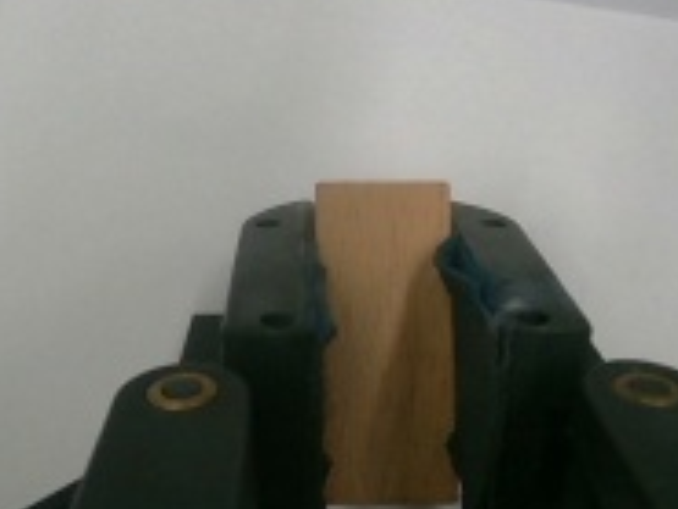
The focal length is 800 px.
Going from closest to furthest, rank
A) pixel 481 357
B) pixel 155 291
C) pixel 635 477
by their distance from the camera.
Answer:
pixel 635 477 < pixel 481 357 < pixel 155 291

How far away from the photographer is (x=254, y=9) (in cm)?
11.7

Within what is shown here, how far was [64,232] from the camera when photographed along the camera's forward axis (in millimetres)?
111

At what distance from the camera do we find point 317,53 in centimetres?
11.6

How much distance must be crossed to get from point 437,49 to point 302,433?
2.41 inches

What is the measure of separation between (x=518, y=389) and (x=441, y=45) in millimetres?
56

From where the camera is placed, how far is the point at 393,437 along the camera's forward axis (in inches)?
3.78

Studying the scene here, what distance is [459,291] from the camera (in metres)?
0.092

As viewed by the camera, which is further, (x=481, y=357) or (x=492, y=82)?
(x=492, y=82)

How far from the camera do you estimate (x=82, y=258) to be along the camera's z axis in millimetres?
110

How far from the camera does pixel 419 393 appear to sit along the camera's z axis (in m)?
0.097

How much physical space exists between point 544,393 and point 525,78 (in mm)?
53

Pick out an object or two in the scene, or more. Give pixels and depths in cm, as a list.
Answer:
- small wooden block [386,342]: 9.7 cm

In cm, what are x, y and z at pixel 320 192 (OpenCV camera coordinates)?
(-0.2, -0.8, 10.4)

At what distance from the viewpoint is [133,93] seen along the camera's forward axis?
0.115 m

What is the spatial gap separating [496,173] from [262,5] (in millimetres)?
41

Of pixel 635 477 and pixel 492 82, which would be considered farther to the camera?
pixel 492 82

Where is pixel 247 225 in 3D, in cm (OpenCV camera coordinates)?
(-1.2, -0.4, 10.7)
